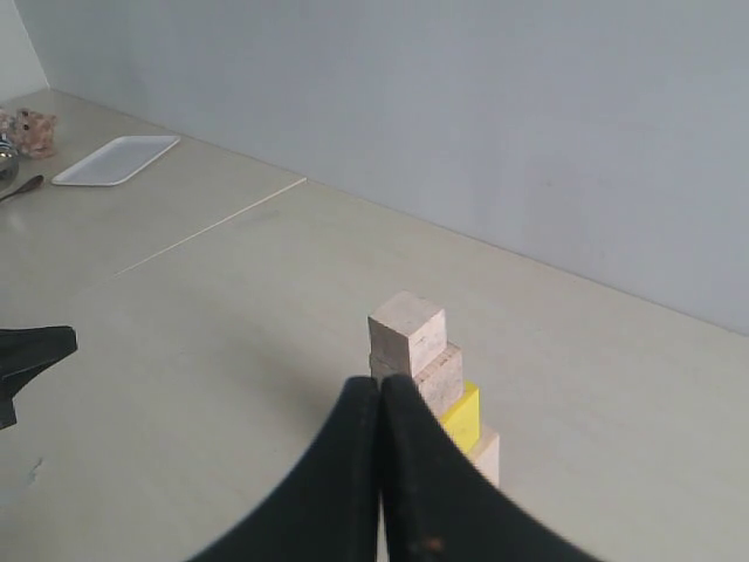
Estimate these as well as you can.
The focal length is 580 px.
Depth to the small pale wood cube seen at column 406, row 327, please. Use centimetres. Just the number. 40.0
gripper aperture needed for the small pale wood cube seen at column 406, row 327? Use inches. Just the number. 2.4
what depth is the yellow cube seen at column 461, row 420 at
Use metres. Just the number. 0.445
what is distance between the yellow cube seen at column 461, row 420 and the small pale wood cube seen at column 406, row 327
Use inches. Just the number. 3.9
